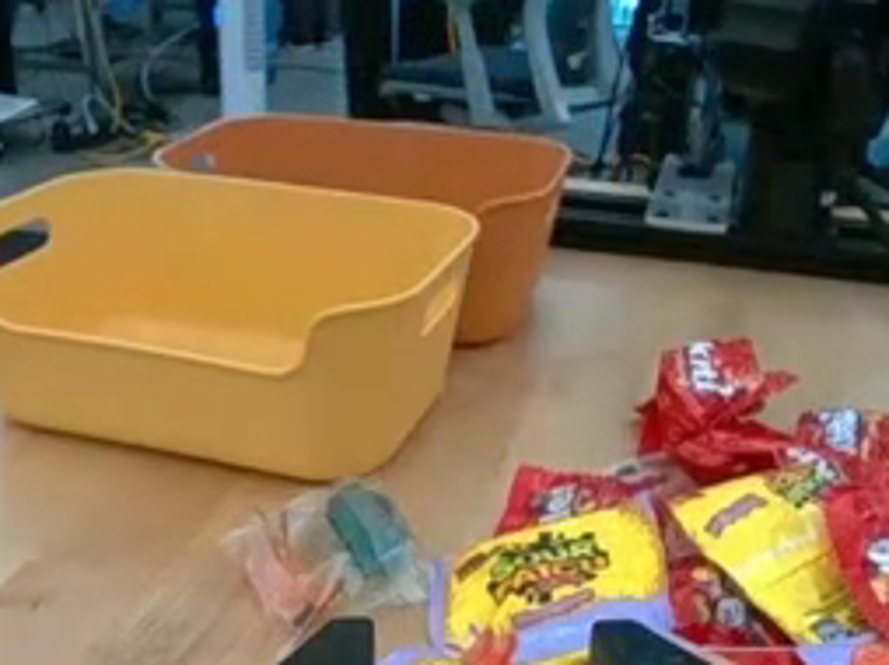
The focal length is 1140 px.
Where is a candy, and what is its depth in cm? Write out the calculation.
Location: (572, 572)
Edges: (434, 630), (668, 569)
Size in pixels = √((668 - 434)² + (630 - 569)²) = 242 px
True size ≈ 7.4 cm
Distance = focal length · true size / size in pixels = 1140 · 7.4 / 242 = 34.9 cm
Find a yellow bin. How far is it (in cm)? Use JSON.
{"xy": [204, 316], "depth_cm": 56.4}
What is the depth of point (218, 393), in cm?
42.5
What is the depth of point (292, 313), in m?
0.546
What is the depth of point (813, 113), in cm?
67.6
